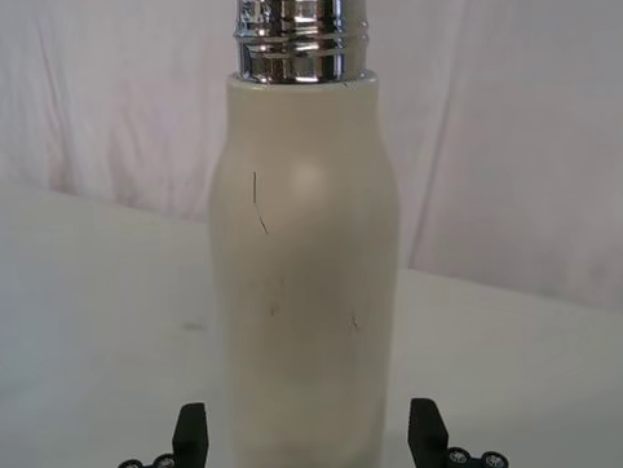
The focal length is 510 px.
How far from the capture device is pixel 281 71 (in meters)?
0.12

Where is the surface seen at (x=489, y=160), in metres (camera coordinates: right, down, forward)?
(0.159, -0.065, 0.466)

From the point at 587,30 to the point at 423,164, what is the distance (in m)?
0.17

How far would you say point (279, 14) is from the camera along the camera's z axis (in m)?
0.12

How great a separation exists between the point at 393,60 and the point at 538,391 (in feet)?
0.99

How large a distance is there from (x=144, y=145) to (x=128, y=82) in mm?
79

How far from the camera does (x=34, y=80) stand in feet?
2.31

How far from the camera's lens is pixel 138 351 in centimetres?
36.8

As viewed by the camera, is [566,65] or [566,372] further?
[566,65]

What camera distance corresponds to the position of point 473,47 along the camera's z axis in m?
0.44

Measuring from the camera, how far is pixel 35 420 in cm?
30.1

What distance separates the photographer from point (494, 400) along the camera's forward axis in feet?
1.06

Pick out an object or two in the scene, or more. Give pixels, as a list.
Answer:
- thermos [306, 285]

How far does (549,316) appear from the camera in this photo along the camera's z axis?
0.41m

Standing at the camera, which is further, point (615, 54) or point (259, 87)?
point (615, 54)

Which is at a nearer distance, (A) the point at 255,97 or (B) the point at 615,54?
(A) the point at 255,97

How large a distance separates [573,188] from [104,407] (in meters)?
0.41

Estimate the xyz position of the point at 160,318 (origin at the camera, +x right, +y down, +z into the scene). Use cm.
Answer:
(-12.3, 6.9, 41.0)
